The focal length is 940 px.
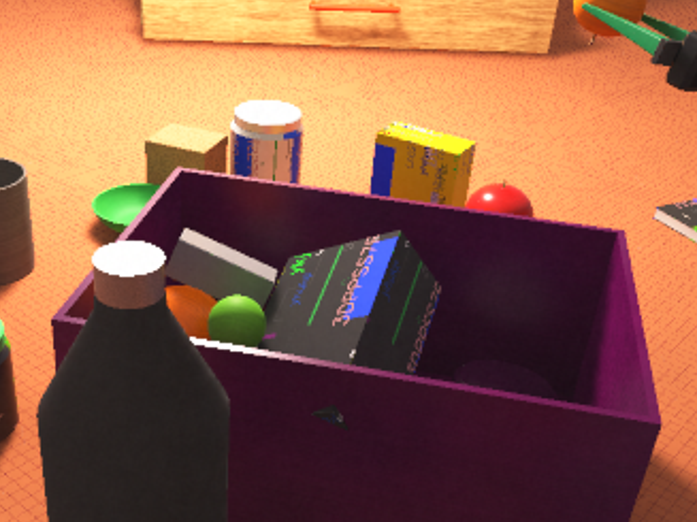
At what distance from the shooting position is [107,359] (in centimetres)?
38.7

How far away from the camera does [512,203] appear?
3.501ft

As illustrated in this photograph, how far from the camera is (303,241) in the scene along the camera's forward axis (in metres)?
0.829

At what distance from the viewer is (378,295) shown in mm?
652

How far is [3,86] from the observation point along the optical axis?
1.459 m

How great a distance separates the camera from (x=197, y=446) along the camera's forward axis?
0.402 meters

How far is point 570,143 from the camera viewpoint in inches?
56.34

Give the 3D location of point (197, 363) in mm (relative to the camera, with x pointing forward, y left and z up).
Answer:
(412, 67, -46)

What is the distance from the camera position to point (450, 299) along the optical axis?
2.729 feet

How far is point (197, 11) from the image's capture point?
1.686m
